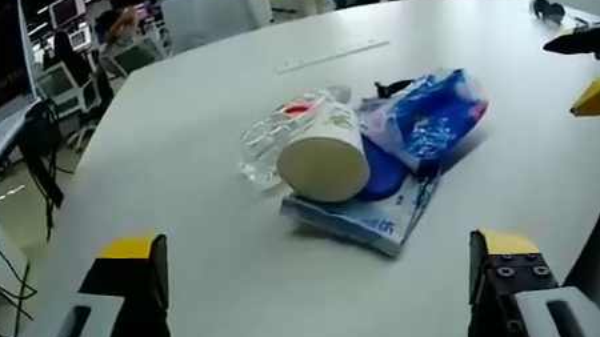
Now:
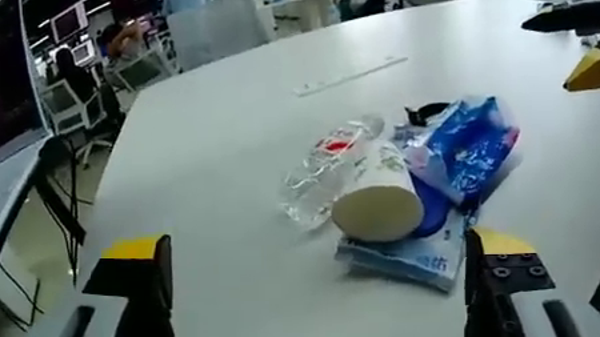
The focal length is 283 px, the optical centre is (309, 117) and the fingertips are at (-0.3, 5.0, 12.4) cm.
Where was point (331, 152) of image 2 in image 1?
[290, 115]
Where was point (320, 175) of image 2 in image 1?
[275, 134]
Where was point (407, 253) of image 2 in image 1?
[354, 214]
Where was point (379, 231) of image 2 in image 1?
[325, 189]
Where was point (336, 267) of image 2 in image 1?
[283, 223]
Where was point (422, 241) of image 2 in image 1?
[372, 204]
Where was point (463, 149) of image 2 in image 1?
[424, 118]
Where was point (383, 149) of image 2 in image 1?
[335, 109]
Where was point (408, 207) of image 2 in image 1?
[354, 164]
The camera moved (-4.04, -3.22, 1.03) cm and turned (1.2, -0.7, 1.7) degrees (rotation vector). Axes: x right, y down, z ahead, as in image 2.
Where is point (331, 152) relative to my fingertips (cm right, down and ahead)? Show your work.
Same point in image 1: (290, 115)
Lens distortion: small
Corrected for the turn = (290, 115) rotated by (-1.2, 0.7, -1.7) degrees = (294, 121)
Shift in x = 294 - 331 = -37 px
Pixels from centre = 294 - 309 = -15 px
Depth = (focal length * move right - pixels from centre * move ahead) / shift = (283 * (-4.04) - (-15) * 1.03) / (-37) = (-1143.32 - (-15.45)) / (-37) = -1127.87 / (-37) = 30.5 cm
Right of the camera = (x - centre x) * depth / focal length = (331 - 309) * 30.5 / 283 = 2.4 cm
Down from the camera = (y - centre y) * depth / focal length = (152 - 117) * 30.5 / 283 = 3.8 cm
Offset = (right, down, depth) - fingertips = (2.4, 3.8, 30.5) - (-0.3, 5.0, 12.4) = (2.7, -1.2, 18.1) cm
Between the fingers? no
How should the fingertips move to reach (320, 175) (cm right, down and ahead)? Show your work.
Same point in image 1: (275, 134)
Lens distortion: small
Corrected for the turn = (275, 134) rotated by (-1.2, 0.7, -1.7) degrees = (279, 141)
Shift in x = 279 - 320 = -41 px
Pixels from centre = 279 - 309 = -30 px
Depth = (focal length * move right - pixels from centre * move ahead) / shift = (283 * (-4.04) - (-30) * 1.03) / (-41) = (-1143.32 - (-30.9)) / (-41) = -1112.42 / (-41) = 27.1 cm
Right of the camera = (x - centre x) * depth / focal length = (320 - 309) * 27.1 / 283 = 1.1 cm
Down from the camera = (y - centre y) * depth / focal length = (175 - 117) * 27.1 / 283 = 5.6 cm
Offset = (right, down, depth) - fingertips = (1.1, 5.6, 27.1) - (-0.3, 5.0, 12.4) = (1.4, 0.6, 14.7) cm
Between the fingers? no
